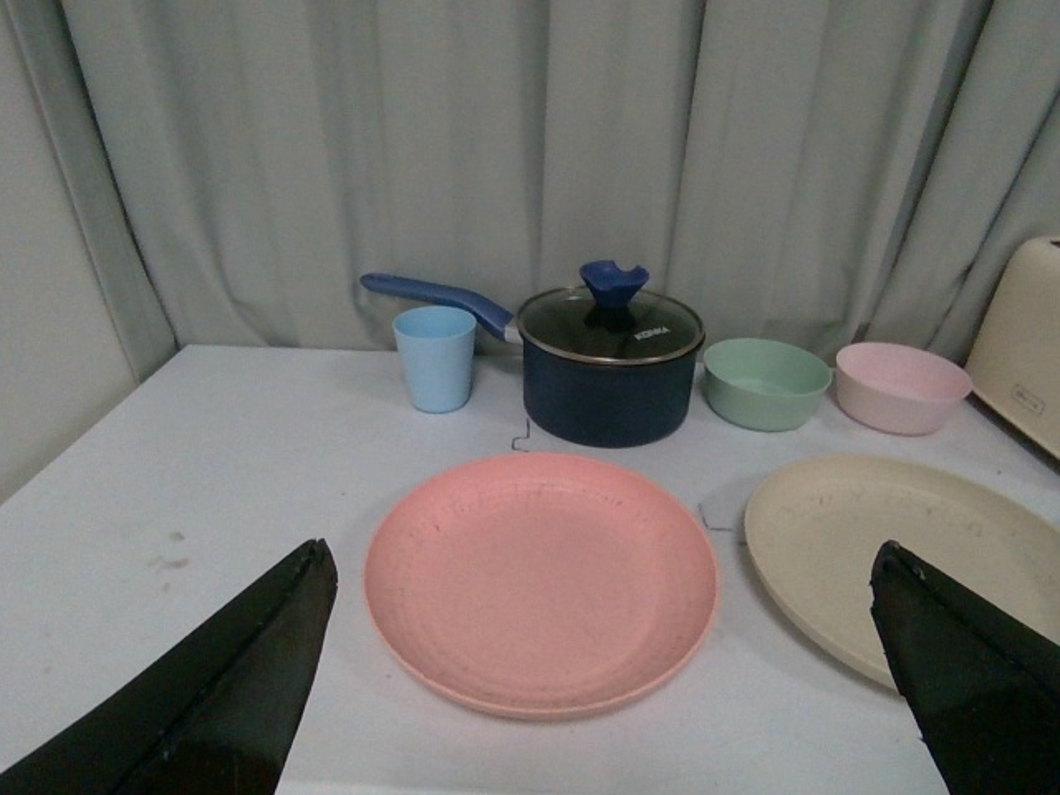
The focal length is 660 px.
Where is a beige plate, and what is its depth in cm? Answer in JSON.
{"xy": [819, 520], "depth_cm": 49.9}
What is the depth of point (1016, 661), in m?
0.073
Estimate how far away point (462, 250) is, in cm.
64.8
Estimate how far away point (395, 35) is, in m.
0.535
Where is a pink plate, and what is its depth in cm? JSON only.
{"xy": [542, 583], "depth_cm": 43.9}
